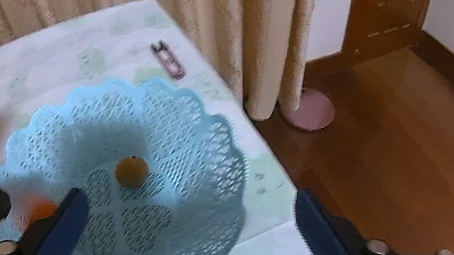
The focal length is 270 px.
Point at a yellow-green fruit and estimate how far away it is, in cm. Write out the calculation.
Pixel: (131, 171)
Edge pixels: (118, 163), (145, 181)
Span in pixels = sqrt((145 - 118)^2 + (181 - 163)^2) = 32 px
Physical span ≈ 2.7 cm
Depth = focal length * physical span / span in pixels = 270 * 2.7 / 32 = 22.8 cm
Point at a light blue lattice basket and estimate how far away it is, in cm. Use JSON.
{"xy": [192, 119], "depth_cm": 23.1}
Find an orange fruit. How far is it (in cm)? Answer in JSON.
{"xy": [42, 208], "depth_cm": 18.7}
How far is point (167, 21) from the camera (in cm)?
44.7
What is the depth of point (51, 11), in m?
0.599
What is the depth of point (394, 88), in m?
1.266
